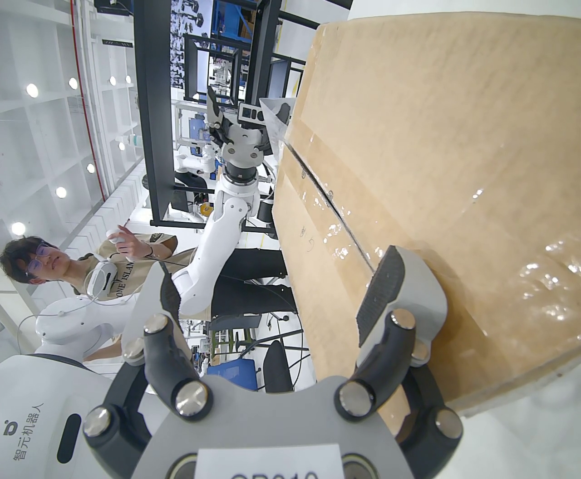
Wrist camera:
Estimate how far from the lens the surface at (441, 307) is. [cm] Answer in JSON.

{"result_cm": 7.3}

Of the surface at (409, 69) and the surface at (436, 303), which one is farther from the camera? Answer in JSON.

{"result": "surface at (409, 69)"}

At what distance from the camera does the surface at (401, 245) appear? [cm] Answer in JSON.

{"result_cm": 10.3}

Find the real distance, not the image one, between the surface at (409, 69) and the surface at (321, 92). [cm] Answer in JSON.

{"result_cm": 10.6}

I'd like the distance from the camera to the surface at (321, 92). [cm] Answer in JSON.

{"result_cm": 19.2}

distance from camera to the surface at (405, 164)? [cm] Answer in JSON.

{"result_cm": 10.3}

